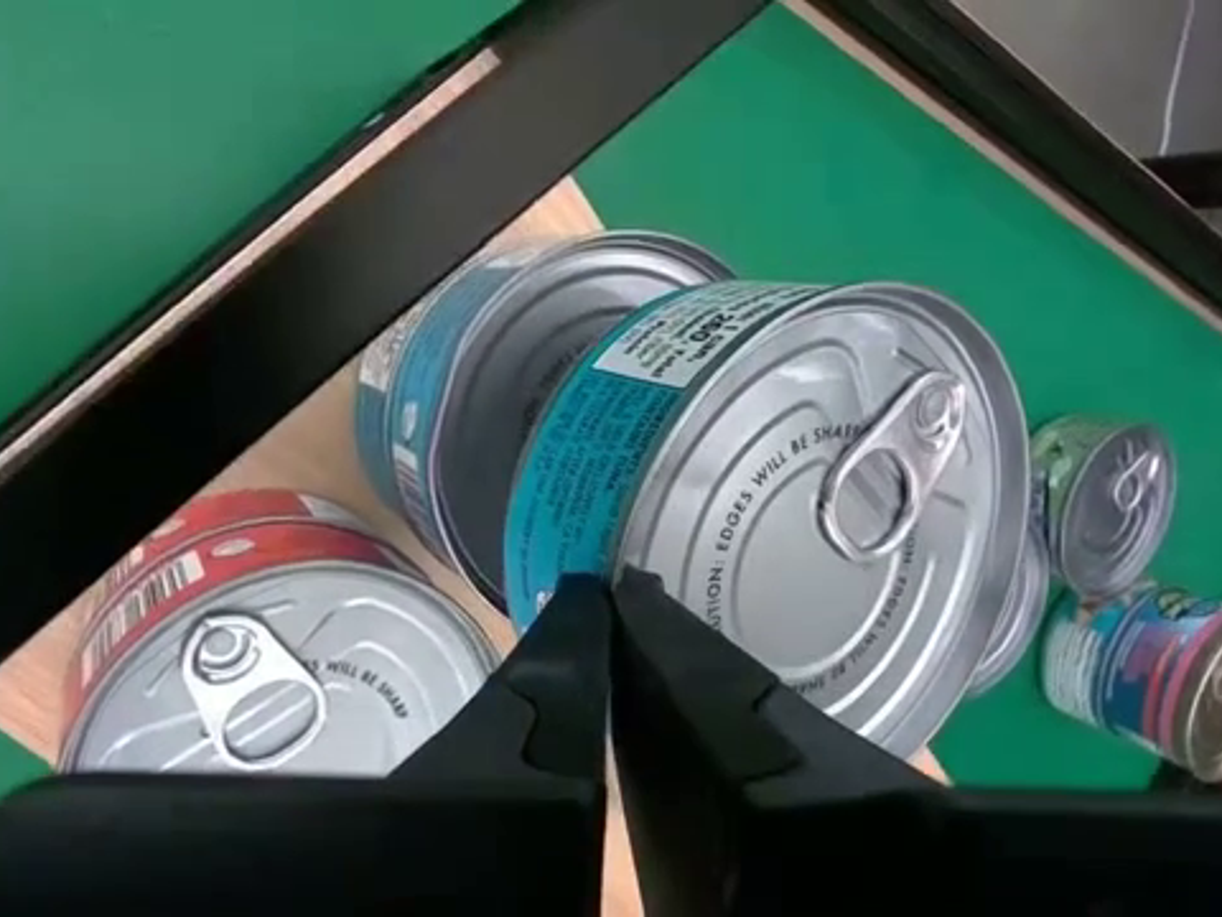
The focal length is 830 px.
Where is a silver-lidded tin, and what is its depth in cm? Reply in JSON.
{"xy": [1103, 462], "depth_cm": 38.3}
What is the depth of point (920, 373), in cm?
12.8
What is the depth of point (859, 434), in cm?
12.6
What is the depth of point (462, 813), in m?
0.035
